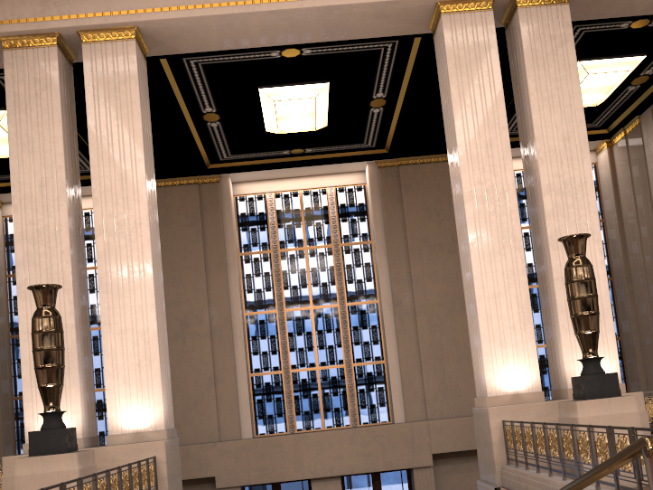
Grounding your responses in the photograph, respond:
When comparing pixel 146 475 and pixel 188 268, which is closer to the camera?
pixel 146 475

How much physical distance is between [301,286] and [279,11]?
7.88 m

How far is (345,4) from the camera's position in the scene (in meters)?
10.8

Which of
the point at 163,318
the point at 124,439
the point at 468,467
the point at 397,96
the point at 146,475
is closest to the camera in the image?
the point at 146,475

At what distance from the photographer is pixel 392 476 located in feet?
53.5

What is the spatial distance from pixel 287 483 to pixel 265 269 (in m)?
4.65

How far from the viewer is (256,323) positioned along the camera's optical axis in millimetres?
17396

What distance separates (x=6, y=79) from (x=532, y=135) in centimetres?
692

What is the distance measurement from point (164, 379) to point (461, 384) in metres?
8.17

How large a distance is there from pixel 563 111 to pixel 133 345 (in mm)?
6358

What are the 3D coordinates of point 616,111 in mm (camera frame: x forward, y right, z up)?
(16366, 5875, 2681)

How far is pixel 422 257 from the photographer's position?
1708cm

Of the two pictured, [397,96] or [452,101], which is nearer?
[452,101]

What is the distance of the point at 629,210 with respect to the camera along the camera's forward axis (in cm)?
1691

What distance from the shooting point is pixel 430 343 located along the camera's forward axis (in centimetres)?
1670

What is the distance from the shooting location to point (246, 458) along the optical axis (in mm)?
15839

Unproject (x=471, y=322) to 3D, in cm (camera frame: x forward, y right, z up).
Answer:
(1049, 193, -103)

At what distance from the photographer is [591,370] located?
8637 mm

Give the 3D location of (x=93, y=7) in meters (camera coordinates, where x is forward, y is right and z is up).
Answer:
(10.68, -3.02, 3.05)

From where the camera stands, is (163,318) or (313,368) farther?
(313,368)

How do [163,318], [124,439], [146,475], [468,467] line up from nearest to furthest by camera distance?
[146,475] → [124,439] → [163,318] → [468,467]

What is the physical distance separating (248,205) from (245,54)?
6.03 m

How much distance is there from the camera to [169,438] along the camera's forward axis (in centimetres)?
986
